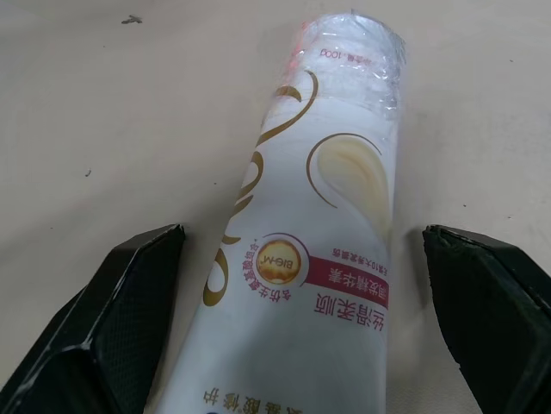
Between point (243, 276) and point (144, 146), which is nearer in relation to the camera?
point (243, 276)

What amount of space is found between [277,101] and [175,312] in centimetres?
6.8

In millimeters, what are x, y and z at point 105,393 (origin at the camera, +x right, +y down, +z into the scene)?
(-30, 34, 61)

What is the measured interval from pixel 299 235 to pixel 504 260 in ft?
0.138

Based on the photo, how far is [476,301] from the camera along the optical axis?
0.235 feet

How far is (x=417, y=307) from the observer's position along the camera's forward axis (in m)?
0.093

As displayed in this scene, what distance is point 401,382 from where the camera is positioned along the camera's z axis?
0.275ft

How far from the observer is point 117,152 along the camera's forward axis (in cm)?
11.2

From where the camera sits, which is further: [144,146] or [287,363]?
[144,146]

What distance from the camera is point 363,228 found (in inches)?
3.18

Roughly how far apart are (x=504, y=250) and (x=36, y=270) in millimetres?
119

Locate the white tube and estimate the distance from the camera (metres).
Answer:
(322,232), 0.078 metres

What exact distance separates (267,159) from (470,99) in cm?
9.0

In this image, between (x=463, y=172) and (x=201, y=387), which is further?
(x=463, y=172)

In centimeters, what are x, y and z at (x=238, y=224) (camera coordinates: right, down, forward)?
(-0.8, 0.4, 8.2)

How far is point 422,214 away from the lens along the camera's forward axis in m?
0.106

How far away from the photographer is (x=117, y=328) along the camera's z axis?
63 millimetres

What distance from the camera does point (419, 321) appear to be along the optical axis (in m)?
0.091
